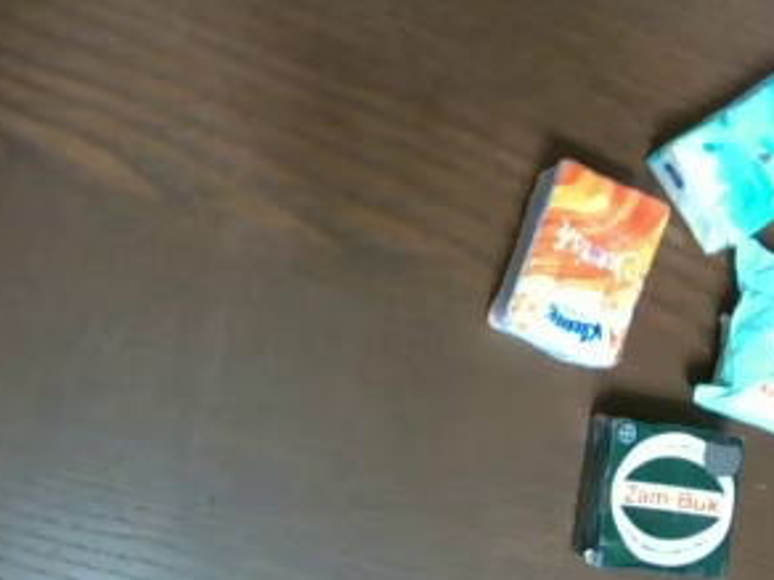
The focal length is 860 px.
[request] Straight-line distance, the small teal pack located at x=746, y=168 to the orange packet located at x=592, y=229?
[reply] Just about 7.6 cm.
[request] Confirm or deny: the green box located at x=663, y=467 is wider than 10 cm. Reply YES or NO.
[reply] NO.
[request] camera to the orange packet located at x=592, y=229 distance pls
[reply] 35.1 cm, roughly.
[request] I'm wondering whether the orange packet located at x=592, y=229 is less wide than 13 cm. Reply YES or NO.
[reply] YES.
